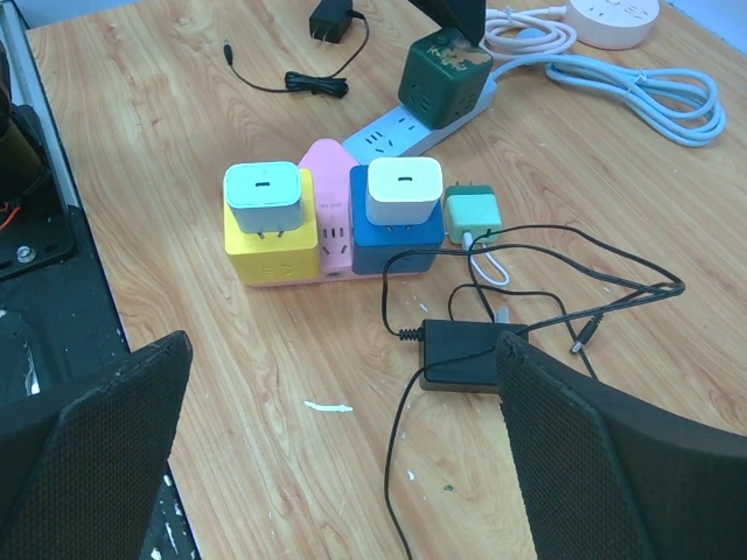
Query: Trimming the image from the top edge downward, which of the white power strip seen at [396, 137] or the black power adapter seen at [454, 338] stays visible longer?
Result: The black power adapter.
Query: If the image is covered over from the top downward, is the dark green cube adapter seen at [447, 67] hidden before the black power adapter seen at [454, 338]?
Result: Yes.
